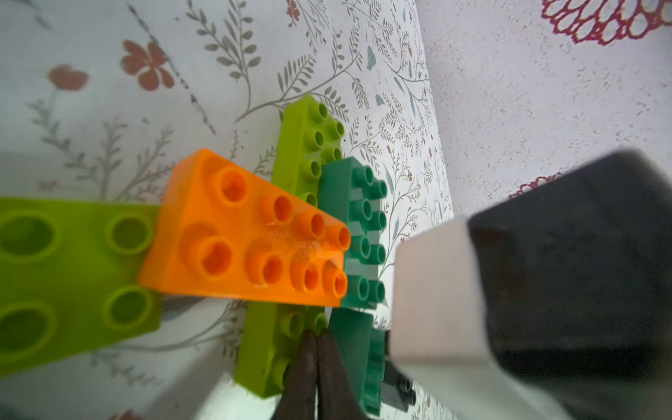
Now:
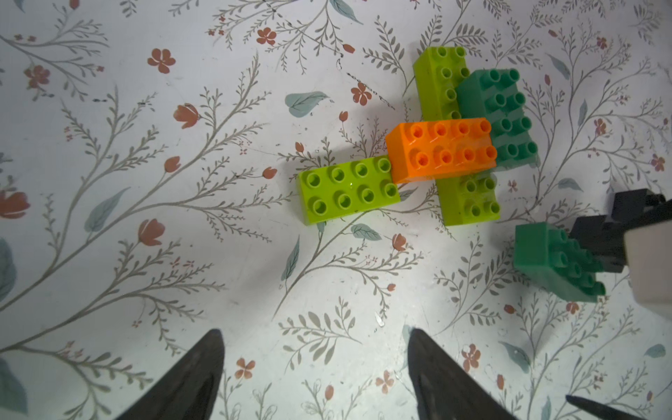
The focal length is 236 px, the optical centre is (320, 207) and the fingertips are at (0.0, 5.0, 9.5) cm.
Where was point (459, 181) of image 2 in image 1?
[279, 309]
